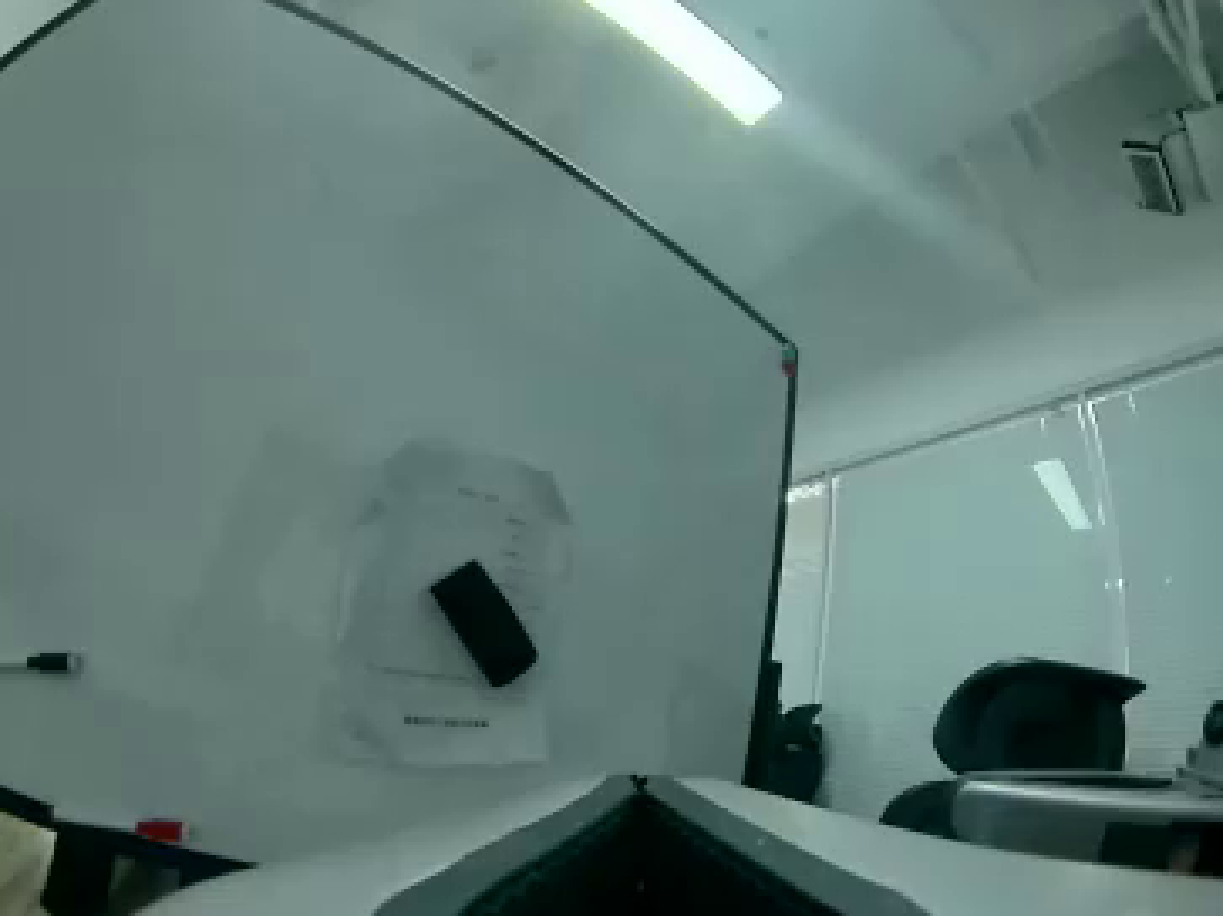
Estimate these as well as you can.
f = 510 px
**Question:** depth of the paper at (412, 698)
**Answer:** 43.7 cm.

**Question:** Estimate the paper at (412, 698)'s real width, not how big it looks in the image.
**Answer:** 20.8 cm.

